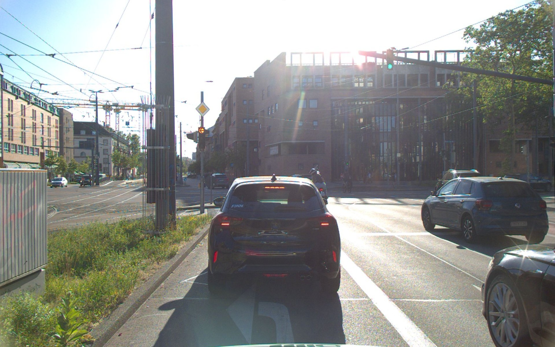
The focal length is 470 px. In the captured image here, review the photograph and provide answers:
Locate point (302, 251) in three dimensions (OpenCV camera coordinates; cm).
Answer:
(24, 91, 552)

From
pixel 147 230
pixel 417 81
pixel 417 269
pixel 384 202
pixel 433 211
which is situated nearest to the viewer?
pixel 417 269

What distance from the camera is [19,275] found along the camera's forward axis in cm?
469

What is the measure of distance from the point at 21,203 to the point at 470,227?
920cm

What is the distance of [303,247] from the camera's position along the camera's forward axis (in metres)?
5.49

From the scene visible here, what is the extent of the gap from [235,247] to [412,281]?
2.73m

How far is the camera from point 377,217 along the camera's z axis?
1681cm

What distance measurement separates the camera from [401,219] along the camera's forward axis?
1589 cm

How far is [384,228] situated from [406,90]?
215ft

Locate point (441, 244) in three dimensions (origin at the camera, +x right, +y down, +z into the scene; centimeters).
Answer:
(351, 156, 1030)

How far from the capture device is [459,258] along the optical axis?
8587mm

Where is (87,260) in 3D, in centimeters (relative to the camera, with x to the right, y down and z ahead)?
(-306, 134, 733)

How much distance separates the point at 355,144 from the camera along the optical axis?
73.5 meters

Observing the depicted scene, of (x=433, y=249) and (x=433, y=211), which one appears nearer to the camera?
(x=433, y=249)

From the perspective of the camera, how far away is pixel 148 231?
10488 millimetres

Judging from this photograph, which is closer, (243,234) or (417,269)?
(243,234)

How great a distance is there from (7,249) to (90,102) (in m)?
22.9

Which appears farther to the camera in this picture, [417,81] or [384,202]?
[417,81]

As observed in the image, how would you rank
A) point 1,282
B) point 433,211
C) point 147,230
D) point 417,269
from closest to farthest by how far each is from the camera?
point 1,282, point 417,269, point 147,230, point 433,211

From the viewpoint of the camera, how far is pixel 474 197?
10.5 m

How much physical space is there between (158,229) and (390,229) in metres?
6.34

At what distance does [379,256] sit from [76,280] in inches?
203

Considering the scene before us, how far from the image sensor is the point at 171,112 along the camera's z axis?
36.4 ft
